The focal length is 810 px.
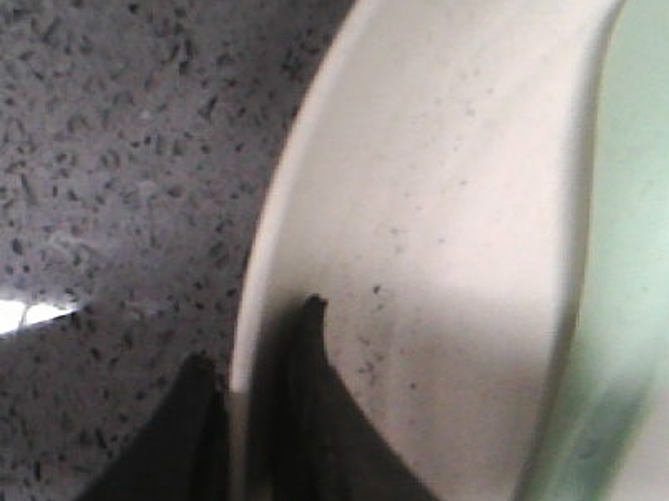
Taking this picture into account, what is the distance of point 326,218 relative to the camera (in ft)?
0.456

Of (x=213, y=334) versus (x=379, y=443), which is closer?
(x=379, y=443)

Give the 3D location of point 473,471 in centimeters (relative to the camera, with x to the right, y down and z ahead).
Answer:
(2.8, 4.4, 16.7)

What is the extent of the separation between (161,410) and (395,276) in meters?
0.065

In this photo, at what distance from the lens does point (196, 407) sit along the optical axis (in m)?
0.103

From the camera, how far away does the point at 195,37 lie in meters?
0.151

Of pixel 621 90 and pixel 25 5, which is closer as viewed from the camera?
pixel 25 5

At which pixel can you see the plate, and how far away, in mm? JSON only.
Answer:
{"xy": [449, 208], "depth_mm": 158}

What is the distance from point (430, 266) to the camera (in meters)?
0.158

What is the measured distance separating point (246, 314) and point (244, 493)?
2.5 centimetres

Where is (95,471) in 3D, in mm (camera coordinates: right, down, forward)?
(-44, 41, 149)

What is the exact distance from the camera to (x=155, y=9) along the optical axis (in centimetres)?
14.7

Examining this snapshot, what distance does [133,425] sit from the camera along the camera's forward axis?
0.152 metres

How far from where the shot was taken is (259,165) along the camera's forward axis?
16.0 cm

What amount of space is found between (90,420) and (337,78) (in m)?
0.078

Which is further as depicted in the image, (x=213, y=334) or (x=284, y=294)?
(x=213, y=334)

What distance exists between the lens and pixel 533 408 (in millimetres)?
169
